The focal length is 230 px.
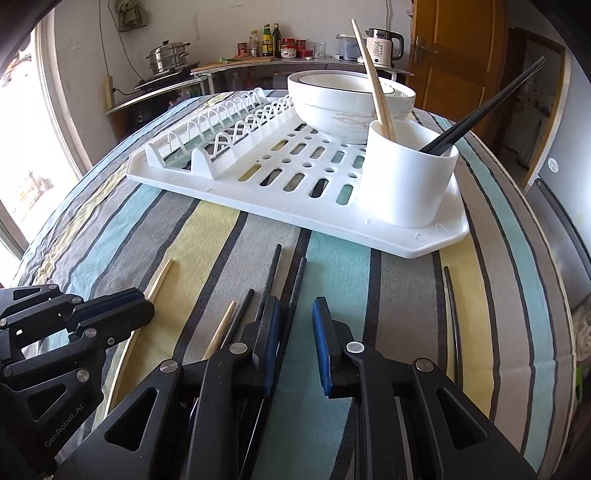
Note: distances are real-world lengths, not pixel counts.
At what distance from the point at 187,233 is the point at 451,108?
1729 millimetres

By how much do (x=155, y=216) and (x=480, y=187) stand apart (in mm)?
378

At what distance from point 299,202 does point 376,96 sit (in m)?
0.107

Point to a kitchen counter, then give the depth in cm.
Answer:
(236, 65), 86.1 cm

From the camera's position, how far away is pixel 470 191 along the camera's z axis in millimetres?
206

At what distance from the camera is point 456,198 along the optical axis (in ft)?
0.546

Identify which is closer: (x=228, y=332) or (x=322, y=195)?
(x=228, y=332)

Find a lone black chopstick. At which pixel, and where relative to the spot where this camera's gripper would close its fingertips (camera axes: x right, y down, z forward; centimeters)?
(453,307), offset (10.7, 0.3, -0.7)

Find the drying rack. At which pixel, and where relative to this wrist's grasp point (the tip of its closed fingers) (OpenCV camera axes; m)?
(332,229), offset (0.025, -0.049, 0.020)

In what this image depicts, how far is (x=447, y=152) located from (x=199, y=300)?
20.2 centimetres

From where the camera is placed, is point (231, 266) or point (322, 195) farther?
point (322, 195)

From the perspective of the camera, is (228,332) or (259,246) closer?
(228,332)

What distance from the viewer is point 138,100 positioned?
890 millimetres

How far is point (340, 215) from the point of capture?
0.162 meters

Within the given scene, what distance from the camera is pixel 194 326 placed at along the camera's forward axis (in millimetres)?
123

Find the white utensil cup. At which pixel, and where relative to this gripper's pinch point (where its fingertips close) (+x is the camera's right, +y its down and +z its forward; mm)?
[410, 185], offset (73, -76, -3)

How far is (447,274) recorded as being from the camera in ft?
0.453

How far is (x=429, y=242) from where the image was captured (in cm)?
13.9

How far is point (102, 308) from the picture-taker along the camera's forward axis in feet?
0.303

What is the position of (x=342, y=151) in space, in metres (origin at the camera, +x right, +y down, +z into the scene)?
(0.055, -0.109, 0.235)

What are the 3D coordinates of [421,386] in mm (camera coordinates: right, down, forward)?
(41, 45, 55)
